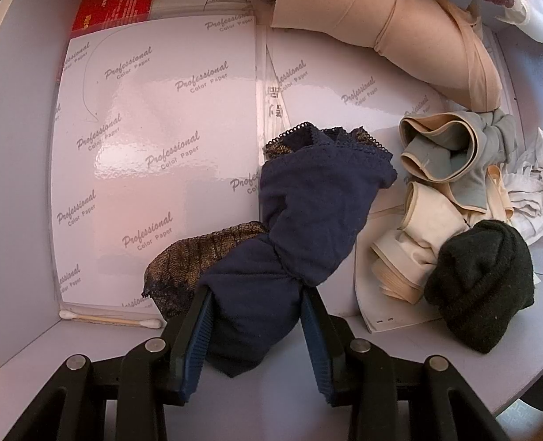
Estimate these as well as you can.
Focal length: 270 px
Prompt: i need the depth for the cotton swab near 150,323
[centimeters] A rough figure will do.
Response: 14

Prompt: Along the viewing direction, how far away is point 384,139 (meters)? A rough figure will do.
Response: 0.16

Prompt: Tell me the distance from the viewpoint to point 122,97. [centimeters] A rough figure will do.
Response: 14

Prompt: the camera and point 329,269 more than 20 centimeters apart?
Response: No.

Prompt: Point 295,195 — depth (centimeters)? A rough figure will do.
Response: 11

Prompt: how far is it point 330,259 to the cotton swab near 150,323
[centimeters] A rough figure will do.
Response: 11

